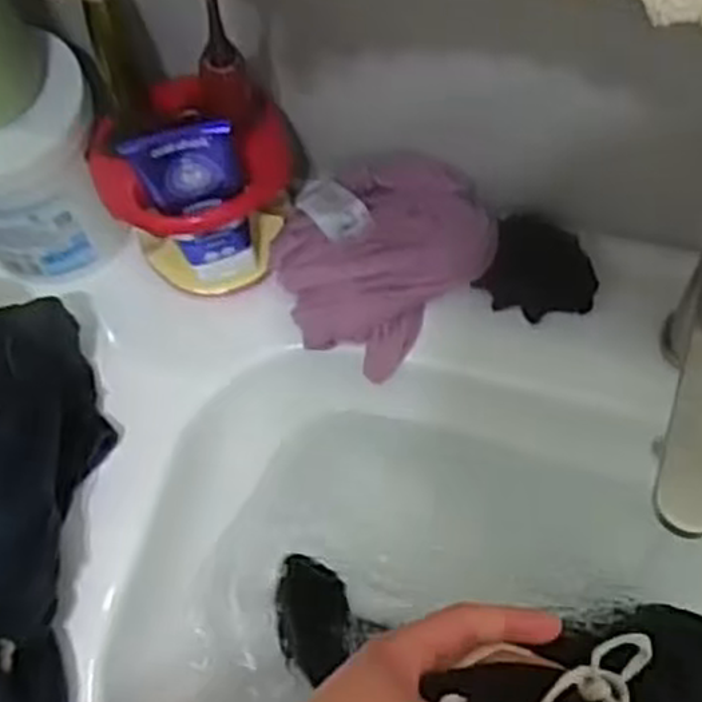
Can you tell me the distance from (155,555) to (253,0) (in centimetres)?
33.7

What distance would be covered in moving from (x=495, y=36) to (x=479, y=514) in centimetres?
29.4

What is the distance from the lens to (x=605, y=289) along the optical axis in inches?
25.61

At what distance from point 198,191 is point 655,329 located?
0.297 m

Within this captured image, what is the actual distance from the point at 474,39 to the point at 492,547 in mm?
313

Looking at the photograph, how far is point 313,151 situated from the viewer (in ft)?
2.241

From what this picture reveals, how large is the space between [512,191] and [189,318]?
26.5 cm

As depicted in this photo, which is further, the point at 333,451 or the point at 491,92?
the point at 333,451

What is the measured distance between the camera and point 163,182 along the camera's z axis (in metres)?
0.587

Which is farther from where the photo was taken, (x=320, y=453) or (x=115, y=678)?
(x=320, y=453)

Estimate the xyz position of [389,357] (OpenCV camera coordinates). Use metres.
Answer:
(0.026, 0.005, 0.655)

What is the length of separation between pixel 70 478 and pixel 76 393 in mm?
52

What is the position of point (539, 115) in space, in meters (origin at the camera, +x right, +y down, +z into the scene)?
(0.114, -0.139, 0.615)

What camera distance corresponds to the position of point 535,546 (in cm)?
65.1

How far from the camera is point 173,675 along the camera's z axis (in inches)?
24.76

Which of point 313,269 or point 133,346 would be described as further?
point 133,346

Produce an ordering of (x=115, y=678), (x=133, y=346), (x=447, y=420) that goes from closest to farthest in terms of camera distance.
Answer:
(x=115, y=678) → (x=447, y=420) → (x=133, y=346)

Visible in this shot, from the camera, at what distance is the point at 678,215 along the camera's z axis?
625mm

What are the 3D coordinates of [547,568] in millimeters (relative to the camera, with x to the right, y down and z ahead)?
(129, 143, 646)

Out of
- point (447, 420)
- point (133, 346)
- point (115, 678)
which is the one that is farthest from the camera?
point (133, 346)

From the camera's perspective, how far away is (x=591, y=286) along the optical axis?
65.1 cm

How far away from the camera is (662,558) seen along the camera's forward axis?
2.108 ft

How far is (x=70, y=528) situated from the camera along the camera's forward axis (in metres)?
0.615
